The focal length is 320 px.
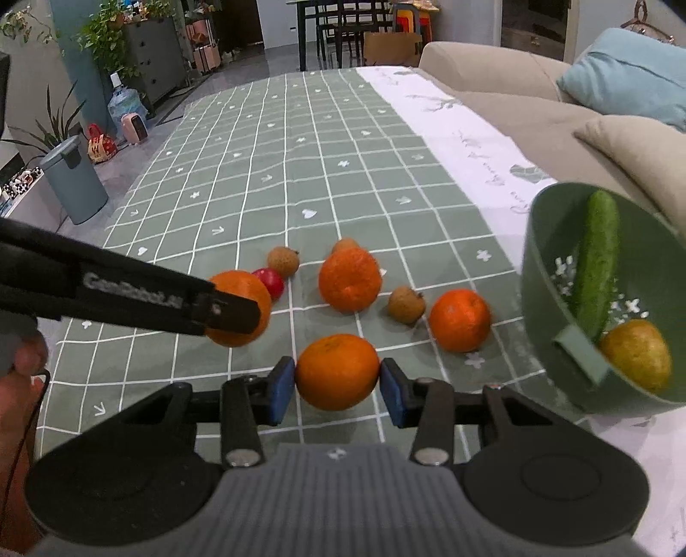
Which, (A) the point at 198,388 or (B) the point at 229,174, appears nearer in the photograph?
(A) the point at 198,388

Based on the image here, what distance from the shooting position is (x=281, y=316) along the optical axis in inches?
9.48

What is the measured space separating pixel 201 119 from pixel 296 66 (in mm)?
2736

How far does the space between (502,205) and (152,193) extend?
45.6 cm

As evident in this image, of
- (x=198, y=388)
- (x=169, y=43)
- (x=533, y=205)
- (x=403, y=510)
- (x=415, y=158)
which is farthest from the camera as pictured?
(x=169, y=43)

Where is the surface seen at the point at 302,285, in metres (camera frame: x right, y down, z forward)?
(-0.030, -0.004, 0.259)

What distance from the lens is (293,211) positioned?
32.2cm

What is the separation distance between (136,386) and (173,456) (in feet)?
0.670

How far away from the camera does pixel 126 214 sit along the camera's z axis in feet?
1.211

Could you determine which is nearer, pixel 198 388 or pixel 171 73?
pixel 198 388

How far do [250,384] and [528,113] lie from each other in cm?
68.7

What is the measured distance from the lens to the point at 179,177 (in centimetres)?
41.3

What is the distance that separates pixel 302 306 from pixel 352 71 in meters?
0.775

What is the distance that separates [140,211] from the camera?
0.369m

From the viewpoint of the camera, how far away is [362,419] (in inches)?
7.29

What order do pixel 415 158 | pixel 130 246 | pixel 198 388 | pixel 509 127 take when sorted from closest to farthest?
pixel 198 388 → pixel 130 246 → pixel 415 158 → pixel 509 127

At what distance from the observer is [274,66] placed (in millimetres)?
2751

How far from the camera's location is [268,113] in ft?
1.781

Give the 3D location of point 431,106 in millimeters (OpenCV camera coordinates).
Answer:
(171, -338, 508)

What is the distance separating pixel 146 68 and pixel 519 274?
3.116 meters

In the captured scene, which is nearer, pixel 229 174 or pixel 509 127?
pixel 229 174

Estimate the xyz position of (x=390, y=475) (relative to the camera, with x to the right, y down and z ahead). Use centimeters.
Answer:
(0.9, 3.3, 5.0)

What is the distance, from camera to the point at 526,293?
179 mm
